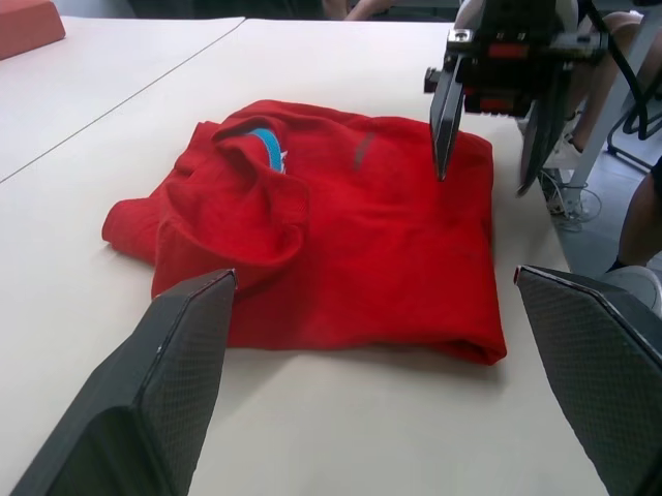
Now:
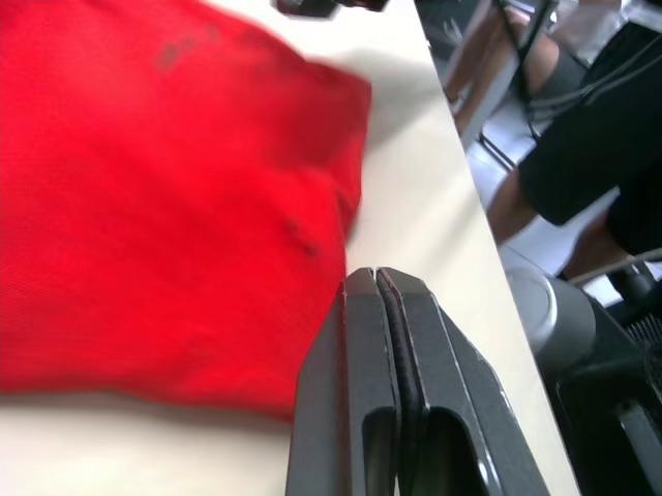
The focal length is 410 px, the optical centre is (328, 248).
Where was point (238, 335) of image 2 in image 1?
[392, 304]
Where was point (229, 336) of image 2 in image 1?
[388, 305]
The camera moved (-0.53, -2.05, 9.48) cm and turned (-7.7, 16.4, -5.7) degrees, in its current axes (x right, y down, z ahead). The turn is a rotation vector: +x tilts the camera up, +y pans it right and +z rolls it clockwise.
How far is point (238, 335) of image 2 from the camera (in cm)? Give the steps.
In image 1: (392, 304)
Lens distortion: small
Without the rotation = (392, 304) rotated by (7.7, -16.4, 5.7) degrees = (271, 248)
Parallax in y = 248 − 335 = -87 px
Pixels from centre = 248 − 248 = 0 px
Depth = (focal length × move down − pixels from centre × move ahead) / parallax = (410 × (-2.05) − 0 × 9.48) / (-87) = (-840.5 − 0) / (-87) = -840.5 / (-87) = 9.7 cm
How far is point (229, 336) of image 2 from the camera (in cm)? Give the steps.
In image 1: (388, 305)
Lens distortion: small
Without the rotation = (388, 305) rotated by (7.7, -16.4, 5.7) degrees = (267, 249)
Parallax in y = 249 − 336 = -87 px
Pixels from centre = 249 − 248 = 1 px
Depth = (focal length × move down − pixels from centre × move ahead) / parallax = (410 × (-2.05) − 1 × 9.48) / (-87) = (-840.5 − 9.48) / (-87) = -849.98 / (-87) = 9.8 cm
